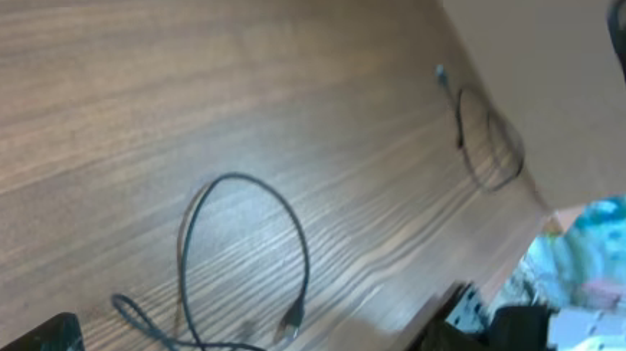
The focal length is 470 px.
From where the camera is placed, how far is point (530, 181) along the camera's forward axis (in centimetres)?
99.3

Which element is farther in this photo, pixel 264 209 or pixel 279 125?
pixel 279 125

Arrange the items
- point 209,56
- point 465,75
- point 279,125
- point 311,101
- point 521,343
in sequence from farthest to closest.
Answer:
point 465,75 → point 311,101 → point 279,125 → point 209,56 → point 521,343

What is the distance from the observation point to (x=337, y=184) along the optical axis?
604mm

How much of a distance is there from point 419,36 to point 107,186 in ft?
2.184

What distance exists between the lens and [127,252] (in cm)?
39.4

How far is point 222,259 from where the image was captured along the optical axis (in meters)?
0.456

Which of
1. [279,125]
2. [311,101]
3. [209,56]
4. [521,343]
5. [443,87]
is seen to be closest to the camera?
[521,343]

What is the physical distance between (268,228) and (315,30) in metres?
0.319

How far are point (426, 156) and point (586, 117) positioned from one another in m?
0.359

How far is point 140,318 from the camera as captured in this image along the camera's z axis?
0.383m

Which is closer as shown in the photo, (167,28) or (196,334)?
(196,334)

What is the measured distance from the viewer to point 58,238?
358 millimetres

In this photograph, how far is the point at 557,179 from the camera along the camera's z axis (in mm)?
977

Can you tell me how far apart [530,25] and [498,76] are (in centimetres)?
11.0

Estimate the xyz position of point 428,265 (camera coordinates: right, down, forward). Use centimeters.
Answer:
(16.0, 12.7, 67.8)

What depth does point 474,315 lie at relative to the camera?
66.9cm

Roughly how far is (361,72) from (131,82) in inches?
14.85

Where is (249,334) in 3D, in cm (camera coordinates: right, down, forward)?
(-6.2, 15.5, 45.1)

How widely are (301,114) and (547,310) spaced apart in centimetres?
34.7

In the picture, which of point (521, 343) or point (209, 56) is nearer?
point (521, 343)

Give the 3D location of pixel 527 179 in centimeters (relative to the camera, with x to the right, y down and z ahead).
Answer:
(42.6, 0.7, 98.5)

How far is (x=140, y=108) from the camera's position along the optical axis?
447 mm
